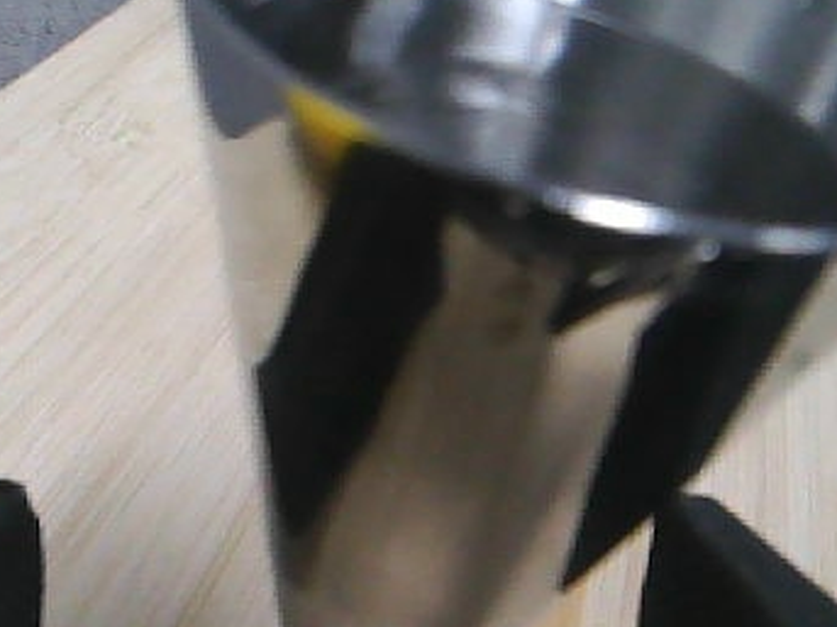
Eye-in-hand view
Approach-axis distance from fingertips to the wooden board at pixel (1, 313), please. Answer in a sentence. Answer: The forward offset of the wooden board from the gripper's fingertips along the gripper's pointing direction is 9.7 cm.
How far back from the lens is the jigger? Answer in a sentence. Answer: Measured from the camera, the jigger is 8.8 cm away.
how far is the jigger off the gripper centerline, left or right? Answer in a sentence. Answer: With respect to the gripper tips, the lateral displacement of the jigger is 1.6 cm to the right.
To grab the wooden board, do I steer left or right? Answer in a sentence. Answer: To center on the wooden board, the arm must translate left.
